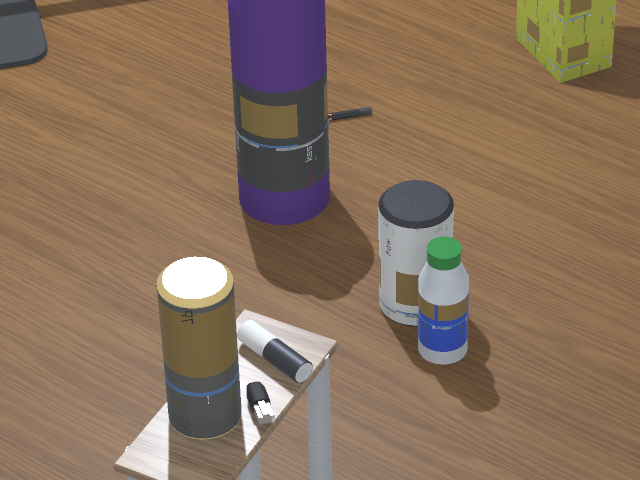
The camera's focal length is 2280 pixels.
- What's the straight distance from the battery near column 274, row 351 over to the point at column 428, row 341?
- roughly 34 cm
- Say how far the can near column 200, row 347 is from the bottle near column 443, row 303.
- roughly 43 cm
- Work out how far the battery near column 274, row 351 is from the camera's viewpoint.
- roughly 169 cm
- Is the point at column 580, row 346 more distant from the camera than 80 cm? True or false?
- true
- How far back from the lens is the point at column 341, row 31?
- roughly 241 cm
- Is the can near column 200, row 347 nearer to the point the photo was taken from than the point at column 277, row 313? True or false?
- true
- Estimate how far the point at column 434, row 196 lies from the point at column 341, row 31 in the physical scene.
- roughly 46 cm
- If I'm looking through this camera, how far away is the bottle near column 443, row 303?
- roughly 197 cm
